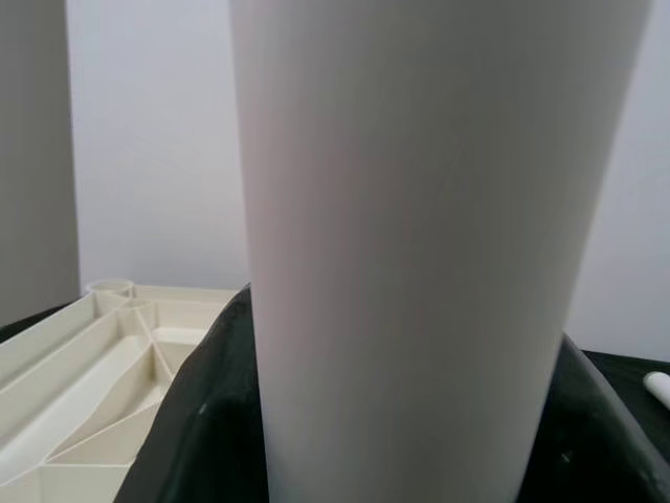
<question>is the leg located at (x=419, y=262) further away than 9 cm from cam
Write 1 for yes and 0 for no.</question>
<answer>0</answer>
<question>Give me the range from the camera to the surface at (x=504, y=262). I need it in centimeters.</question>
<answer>5.0 cm.</answer>
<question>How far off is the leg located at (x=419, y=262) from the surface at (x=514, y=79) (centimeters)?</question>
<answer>2.2 cm.</answer>
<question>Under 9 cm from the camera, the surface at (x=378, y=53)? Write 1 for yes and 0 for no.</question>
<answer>1</answer>
